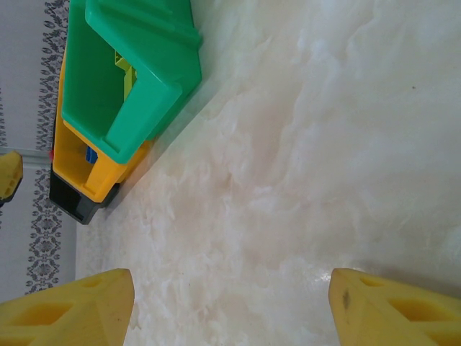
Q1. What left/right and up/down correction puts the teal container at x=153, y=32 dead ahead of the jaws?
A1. Jog 5 cm left and 8 cm up.

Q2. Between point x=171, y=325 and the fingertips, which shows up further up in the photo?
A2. In the photo, the fingertips appear further up.

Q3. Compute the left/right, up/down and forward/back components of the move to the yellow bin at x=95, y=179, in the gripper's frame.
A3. It's 15 cm left, 7 cm down and 22 cm forward in the gripper's frame.

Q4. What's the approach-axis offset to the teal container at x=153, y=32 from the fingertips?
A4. 14 cm or so.

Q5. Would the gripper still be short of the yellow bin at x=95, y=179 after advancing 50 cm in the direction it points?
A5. no

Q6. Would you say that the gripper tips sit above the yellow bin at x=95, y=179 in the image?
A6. No.

